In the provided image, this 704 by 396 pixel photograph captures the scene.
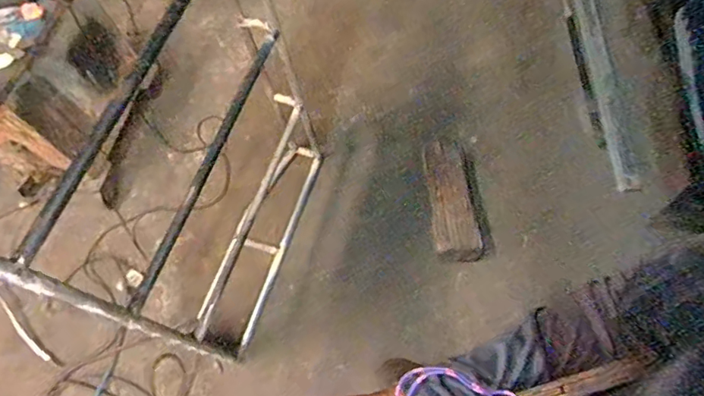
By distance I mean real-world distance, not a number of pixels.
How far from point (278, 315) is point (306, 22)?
58.35 inches

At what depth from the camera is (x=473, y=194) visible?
5.381 ft

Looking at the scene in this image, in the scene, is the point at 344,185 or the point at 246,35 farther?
the point at 344,185

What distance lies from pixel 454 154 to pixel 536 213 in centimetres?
32.6

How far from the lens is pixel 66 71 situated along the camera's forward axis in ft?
5.156

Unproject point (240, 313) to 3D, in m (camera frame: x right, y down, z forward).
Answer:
(-0.366, 0.381, 1.624)

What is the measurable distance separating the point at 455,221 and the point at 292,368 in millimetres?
717

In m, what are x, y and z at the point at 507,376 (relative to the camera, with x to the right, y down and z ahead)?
(0.125, 0.144, 0.396)

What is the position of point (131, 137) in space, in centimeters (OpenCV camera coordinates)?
(-84.7, -23.2, 189.7)

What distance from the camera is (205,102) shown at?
2.037 meters

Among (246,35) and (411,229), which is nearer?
(246,35)

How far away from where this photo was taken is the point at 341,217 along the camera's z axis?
5.349ft

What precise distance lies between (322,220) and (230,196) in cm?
37.3

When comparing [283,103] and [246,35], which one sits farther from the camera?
[283,103]

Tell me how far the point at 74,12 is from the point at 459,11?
4.065 feet

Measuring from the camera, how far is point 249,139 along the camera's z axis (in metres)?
1.857

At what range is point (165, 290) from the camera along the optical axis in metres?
1.696

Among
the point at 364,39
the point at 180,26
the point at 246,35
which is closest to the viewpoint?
the point at 246,35

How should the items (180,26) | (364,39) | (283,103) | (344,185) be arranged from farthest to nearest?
(364,39), (180,26), (344,185), (283,103)

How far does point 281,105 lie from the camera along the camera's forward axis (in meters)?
1.559

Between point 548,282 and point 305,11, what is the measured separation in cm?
171.2

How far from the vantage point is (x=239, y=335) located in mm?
1604

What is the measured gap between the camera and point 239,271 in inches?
65.61
